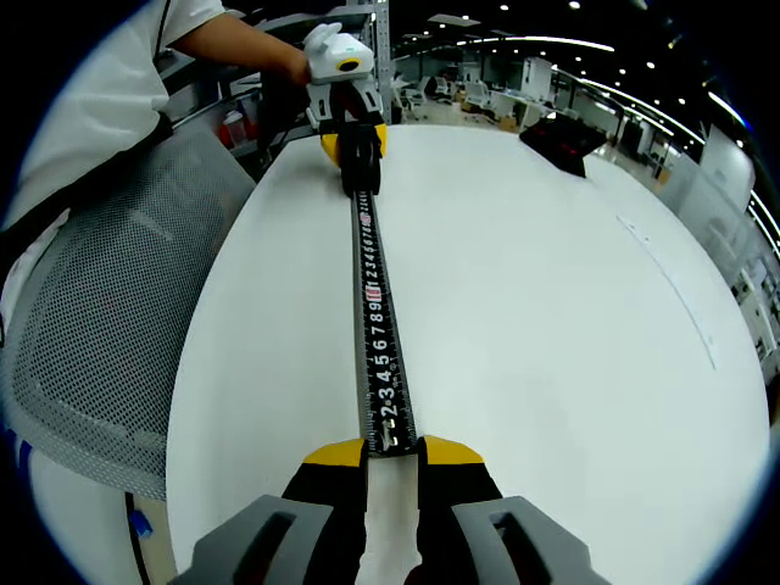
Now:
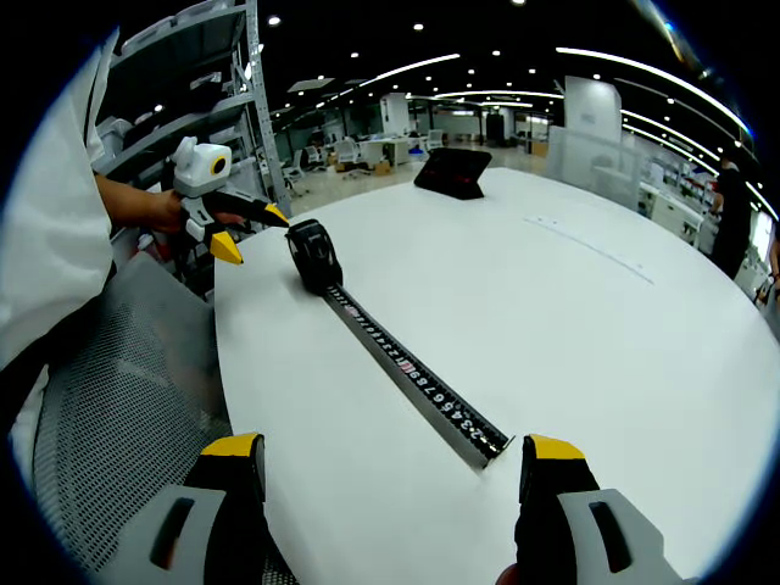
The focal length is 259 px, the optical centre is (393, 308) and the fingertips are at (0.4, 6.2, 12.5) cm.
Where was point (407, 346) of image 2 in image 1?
[390, 275]
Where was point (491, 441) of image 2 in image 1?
[397, 432]
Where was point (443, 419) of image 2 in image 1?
[367, 372]
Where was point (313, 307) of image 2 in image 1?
[337, 207]
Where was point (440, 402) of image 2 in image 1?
[377, 351]
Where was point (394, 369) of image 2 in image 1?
[358, 292]
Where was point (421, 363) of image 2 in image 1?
[390, 298]
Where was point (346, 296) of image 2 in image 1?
[371, 204]
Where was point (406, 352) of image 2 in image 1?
[385, 280]
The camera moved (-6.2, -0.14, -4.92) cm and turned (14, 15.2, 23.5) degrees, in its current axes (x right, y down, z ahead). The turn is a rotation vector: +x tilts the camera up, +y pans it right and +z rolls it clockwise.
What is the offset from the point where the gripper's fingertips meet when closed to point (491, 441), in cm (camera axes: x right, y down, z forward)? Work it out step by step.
In image 1: (397, 432)
Lens distortion: too large to triangulate
Depth ≈ 14.6 cm
Right of the camera ≈ 6.5 cm
Down from the camera ≈ 8.8 cm
Offset = (right, down, depth) - fingertips = (6.5, 8.8, 14.6) - (0.4, 6.2, 12.5) = (6.1, 2.6, 2.1) cm
Would closing now pinch that exact spot? no
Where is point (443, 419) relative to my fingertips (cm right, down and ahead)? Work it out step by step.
In image 1: (367, 372)
Lens distortion: small
With the camera's turn undone = (367, 372) rotated by (-14, -15.2, -23.5) degrees = (337, 471)
Disparity in x = 337 - 443 = -106 px
Pixels from centre = 337 - 393 = -56 px
Depth = (focal length × move right - pixels from centre × move ahead) / disparity = (259 × (-6.2) - (-56) × (-4.92)) / (-106) = (-1605.8 - 275.52) / (-106) = -1881.32 / (-106) = 17.7 cm
Right of the camera ≈ 3.7 cm
Down from the camera ≈ 8.3 cm
Offset = (right, down, depth) - fingertips = (3.7, 8.3, 17.7) - (0.4, 6.2, 12.5) = (3.3, 2.1, 5.2) cm
Would closing now pinch that exact spot? no
